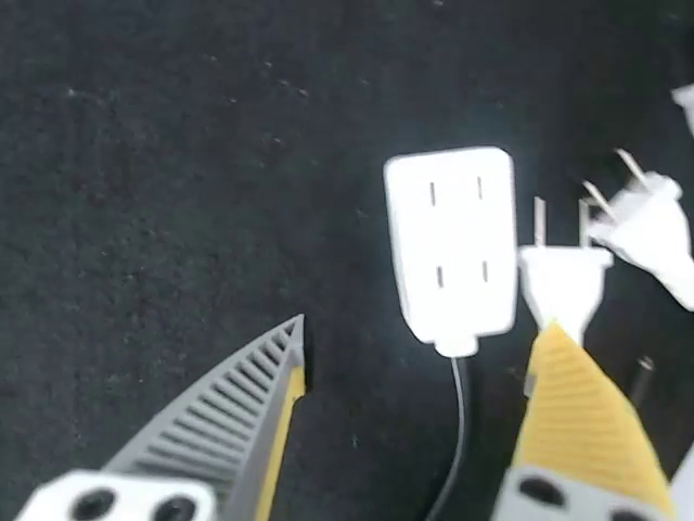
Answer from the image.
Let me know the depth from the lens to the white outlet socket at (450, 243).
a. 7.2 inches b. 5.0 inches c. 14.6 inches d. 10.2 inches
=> b. 5.0 inches
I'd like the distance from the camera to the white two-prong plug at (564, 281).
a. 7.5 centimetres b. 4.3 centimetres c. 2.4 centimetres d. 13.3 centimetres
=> d. 13.3 centimetres
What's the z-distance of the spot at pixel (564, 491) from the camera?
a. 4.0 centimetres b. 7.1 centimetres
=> b. 7.1 centimetres
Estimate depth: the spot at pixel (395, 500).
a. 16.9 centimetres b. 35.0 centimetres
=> a. 16.9 centimetres
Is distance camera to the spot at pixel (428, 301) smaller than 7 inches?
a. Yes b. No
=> a. Yes
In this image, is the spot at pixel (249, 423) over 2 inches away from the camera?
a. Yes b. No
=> a. Yes
